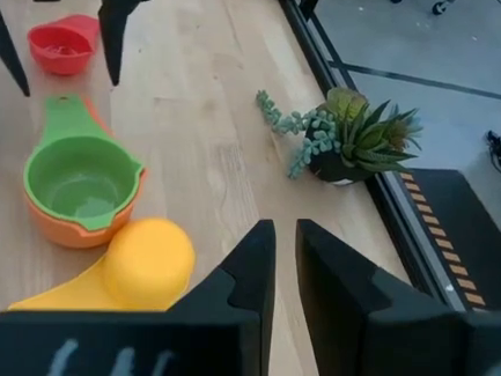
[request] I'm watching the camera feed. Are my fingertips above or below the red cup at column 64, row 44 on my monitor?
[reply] below
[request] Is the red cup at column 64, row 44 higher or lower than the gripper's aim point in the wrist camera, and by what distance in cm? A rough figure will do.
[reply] 4 up
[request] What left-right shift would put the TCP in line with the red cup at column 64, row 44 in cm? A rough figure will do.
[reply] 21 to the left
